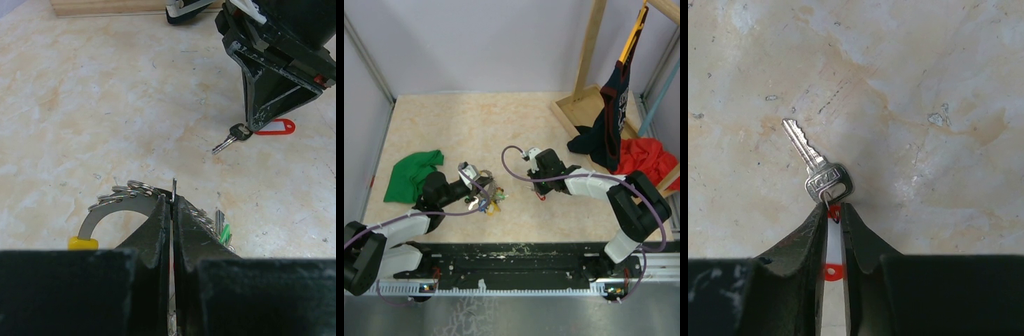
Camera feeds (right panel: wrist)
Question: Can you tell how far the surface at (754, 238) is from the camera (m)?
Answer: That's 0.162 meters.

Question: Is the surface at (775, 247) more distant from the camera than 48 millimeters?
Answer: yes

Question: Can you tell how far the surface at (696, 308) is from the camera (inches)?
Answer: Approximately 1.1 inches.

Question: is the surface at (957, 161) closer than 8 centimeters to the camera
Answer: no

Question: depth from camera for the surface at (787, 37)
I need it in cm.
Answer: The camera is 13.5 centimeters from the surface at (787, 37).

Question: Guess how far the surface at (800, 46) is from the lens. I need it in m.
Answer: 0.135 meters.

